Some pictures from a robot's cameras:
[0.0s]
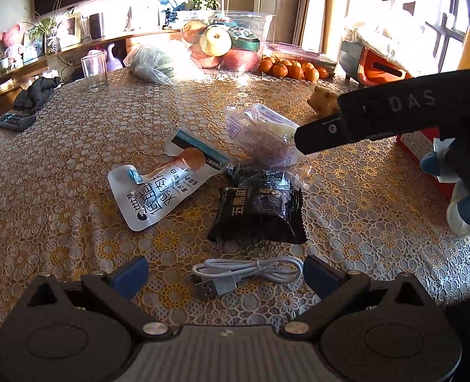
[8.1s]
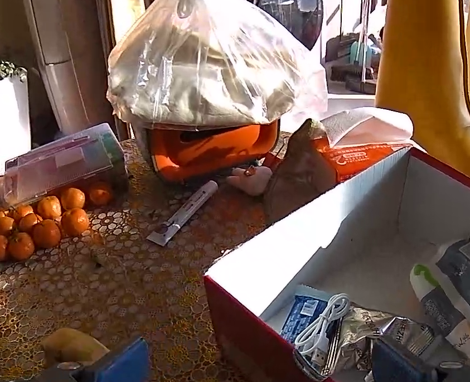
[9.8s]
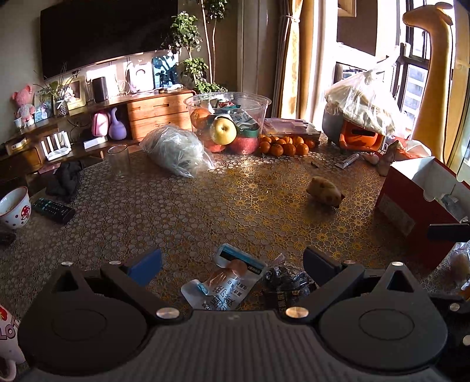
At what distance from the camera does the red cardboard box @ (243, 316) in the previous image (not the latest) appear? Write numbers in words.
Twenty-eight centimetres
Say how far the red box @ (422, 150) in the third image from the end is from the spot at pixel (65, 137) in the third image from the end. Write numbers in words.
Fifty-four centimetres
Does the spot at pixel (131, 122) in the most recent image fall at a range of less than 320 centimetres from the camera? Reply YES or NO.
YES
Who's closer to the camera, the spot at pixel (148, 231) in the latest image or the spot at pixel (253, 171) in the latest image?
The spot at pixel (148, 231) in the latest image
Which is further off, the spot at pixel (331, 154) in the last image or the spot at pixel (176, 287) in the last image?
The spot at pixel (331, 154) in the last image
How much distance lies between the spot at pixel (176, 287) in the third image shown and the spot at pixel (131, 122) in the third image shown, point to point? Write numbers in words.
One hundred fifty-two centimetres
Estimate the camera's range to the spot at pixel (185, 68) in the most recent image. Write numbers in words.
One hundred fifty-two centimetres
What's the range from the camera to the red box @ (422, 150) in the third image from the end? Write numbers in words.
Twenty-nine centimetres
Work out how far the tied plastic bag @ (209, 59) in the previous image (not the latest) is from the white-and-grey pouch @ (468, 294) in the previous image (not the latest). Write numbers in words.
Thirty-eight centimetres
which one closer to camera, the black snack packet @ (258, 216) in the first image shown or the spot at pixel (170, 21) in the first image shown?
The black snack packet @ (258, 216) in the first image shown
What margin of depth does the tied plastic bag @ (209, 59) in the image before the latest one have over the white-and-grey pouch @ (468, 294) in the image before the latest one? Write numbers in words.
Thirteen centimetres
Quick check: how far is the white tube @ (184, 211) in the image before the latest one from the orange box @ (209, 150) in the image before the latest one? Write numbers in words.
Nine centimetres
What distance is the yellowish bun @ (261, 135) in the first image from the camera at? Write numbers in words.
Twenty-one centimetres
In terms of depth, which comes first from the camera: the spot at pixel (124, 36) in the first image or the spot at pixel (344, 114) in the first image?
The spot at pixel (344, 114) in the first image
